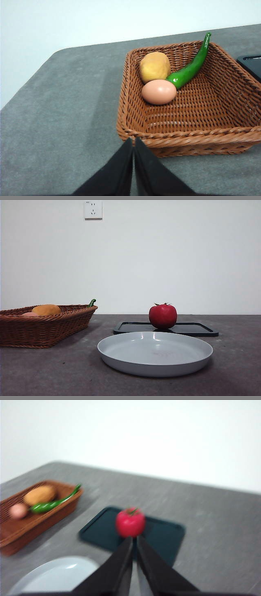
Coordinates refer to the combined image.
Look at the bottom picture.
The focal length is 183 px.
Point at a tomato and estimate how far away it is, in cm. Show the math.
Position in the image: (129, 521)
Endpoints: (115, 523), (145, 521)
Span in the image = √((145 − 115)² + (523 − 521)²) = 30 px
Actual span ≈ 7.6 cm
Depth = focal length × actual span ÷ span in the image = 183 × 7.6 ÷ 30 = 46.4 cm
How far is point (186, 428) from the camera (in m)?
0.67
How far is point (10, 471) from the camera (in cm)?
118.0
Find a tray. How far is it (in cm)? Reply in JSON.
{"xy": [163, 536], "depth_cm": 48.9}
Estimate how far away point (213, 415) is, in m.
0.61
